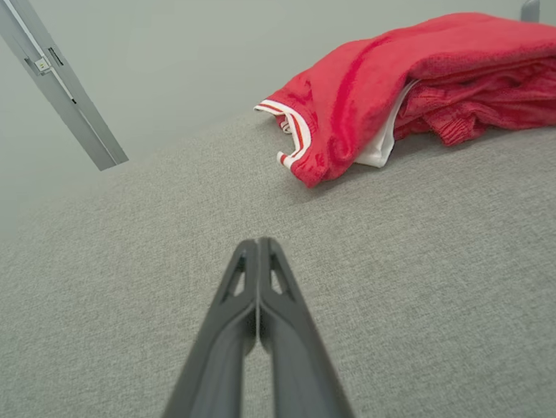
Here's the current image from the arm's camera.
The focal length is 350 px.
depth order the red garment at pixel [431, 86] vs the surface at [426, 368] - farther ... red garment at pixel [431, 86]
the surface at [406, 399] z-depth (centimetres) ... 15.8
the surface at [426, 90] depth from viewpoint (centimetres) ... 24.6
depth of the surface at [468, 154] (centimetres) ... 26.1
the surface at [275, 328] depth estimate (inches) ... 3.0
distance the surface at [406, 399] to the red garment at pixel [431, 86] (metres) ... 0.192
